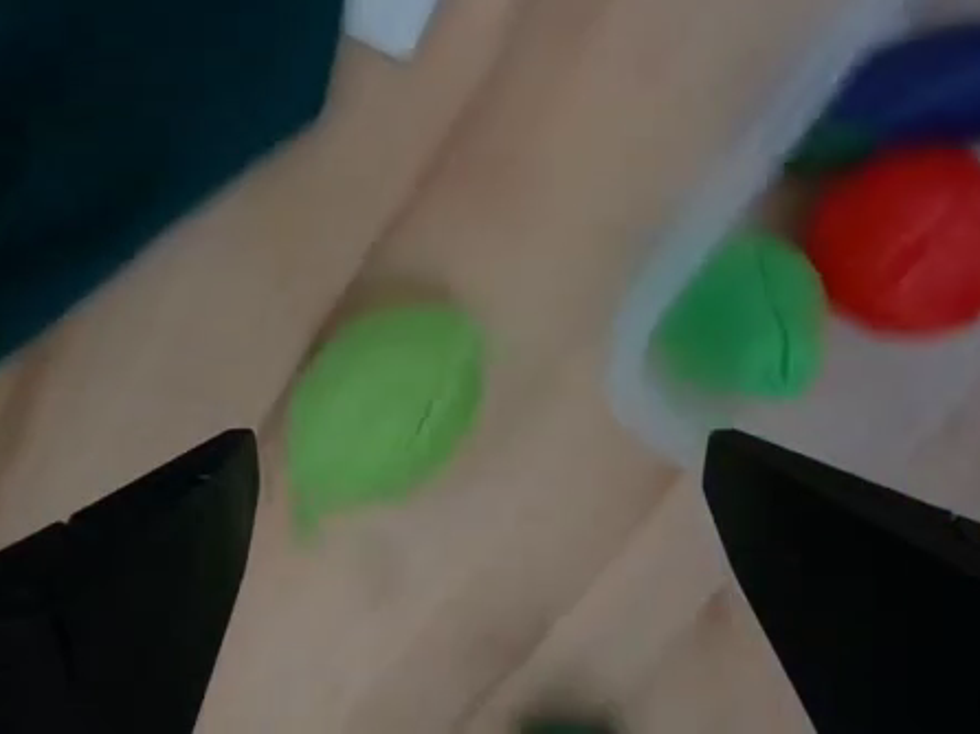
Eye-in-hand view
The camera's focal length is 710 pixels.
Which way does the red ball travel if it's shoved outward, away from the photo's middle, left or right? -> right
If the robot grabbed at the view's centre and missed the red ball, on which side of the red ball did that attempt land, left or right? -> left
